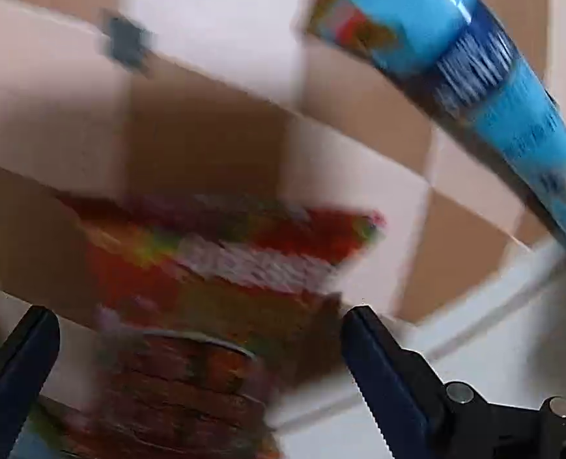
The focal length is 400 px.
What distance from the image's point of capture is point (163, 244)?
0.106m

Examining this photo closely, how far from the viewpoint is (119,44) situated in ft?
0.275

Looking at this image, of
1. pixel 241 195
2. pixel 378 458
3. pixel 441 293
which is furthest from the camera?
pixel 378 458

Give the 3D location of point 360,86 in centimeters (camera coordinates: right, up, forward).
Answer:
(2.1, 3.7, 9.7)

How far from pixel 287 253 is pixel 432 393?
55mm

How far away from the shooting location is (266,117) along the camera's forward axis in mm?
97

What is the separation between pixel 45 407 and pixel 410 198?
0.158 meters

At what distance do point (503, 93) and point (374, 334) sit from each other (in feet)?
0.235

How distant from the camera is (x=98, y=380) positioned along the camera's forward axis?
12.3 cm

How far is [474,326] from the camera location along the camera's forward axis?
138mm

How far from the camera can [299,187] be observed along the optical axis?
10.6 centimetres

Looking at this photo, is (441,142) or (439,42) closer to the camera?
(439,42)

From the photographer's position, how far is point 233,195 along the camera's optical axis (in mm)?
104

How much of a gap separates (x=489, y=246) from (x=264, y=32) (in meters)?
0.100

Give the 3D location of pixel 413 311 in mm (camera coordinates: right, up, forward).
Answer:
(45, -28, 129)

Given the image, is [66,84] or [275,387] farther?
[275,387]

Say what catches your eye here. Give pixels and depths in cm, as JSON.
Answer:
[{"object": "red packet", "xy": [195, 342], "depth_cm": 11.8}]

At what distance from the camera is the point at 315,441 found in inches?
5.95
